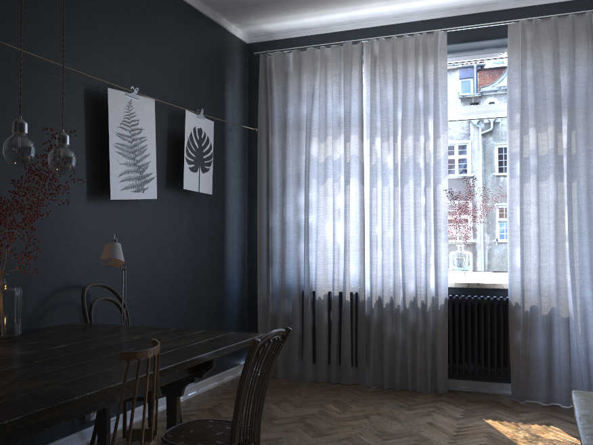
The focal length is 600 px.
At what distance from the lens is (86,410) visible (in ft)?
6.73

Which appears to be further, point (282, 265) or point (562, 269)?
point (282, 265)

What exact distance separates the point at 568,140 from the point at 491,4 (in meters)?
1.25

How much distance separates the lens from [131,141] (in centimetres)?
374

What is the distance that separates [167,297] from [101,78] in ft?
5.07

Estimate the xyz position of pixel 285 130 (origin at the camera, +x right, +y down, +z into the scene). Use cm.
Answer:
(-9, -78, 511)

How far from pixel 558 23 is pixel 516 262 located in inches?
68.9

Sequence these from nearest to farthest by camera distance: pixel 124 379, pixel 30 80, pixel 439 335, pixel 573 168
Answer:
1. pixel 124 379
2. pixel 30 80
3. pixel 573 168
4. pixel 439 335

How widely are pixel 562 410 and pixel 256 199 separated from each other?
2.93 metres

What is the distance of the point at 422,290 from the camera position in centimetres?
461

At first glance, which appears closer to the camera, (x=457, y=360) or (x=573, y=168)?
(x=573, y=168)

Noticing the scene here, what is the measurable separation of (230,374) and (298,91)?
8.01 ft

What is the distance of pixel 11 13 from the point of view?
3.02 meters

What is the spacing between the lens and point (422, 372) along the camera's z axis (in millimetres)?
4593

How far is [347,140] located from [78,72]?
7.36 feet

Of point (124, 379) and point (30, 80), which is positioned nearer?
point (124, 379)

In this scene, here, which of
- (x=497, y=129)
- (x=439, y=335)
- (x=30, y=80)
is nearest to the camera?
(x=30, y=80)

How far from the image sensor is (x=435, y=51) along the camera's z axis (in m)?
4.59

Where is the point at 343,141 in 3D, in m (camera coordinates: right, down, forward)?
(0.39, -0.67, 4.95)

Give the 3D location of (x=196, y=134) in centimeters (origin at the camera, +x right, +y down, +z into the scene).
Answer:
(-73, -65, 442)

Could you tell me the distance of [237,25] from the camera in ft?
16.9

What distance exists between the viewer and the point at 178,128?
4.39 m

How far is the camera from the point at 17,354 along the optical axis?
7.51 ft
